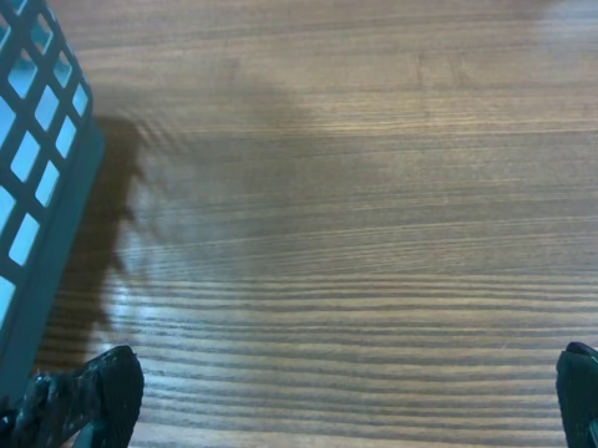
**Question:** Before approaching the basket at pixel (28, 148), how far must I move horizontally and vertically to be lined up? Use cm. A rough figure will do.
**Answer:** 17 cm left; 2 cm up

**Question:** Need depth of the basket from the camera. Use cm. A rough figure will do.
**Answer:** 21 cm

